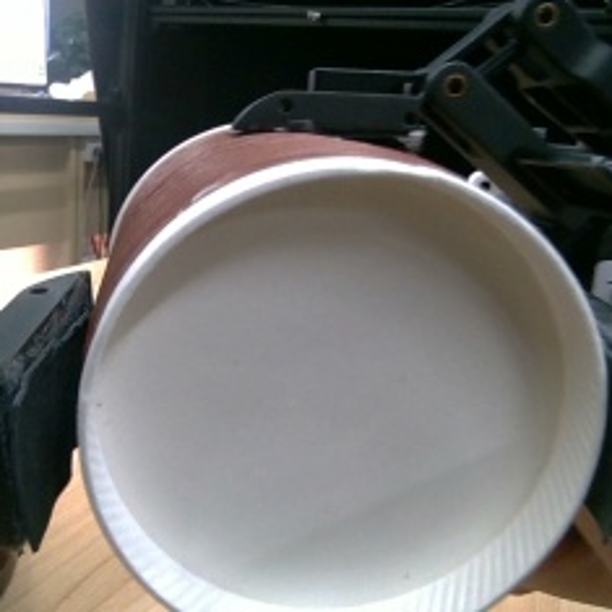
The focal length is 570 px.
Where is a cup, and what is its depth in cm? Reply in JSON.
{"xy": [342, 397], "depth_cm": 7.6}
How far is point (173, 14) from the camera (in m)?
1.348
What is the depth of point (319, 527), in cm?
8.0
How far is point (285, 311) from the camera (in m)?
0.074
